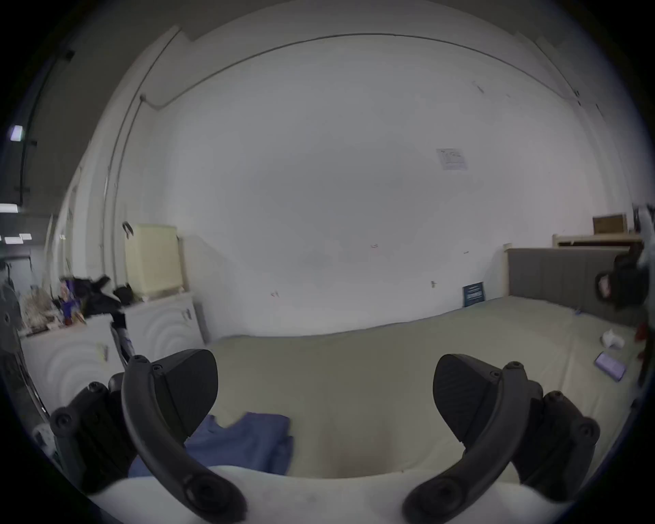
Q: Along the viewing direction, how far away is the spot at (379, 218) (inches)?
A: 42.8 in.
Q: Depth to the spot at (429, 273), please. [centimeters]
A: 106.6 cm.
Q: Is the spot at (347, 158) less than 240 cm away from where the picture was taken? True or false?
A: True.
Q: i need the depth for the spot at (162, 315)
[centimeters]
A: 80.9 cm.
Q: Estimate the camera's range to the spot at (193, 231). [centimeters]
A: 122.0 cm.
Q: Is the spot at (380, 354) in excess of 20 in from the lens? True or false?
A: True.
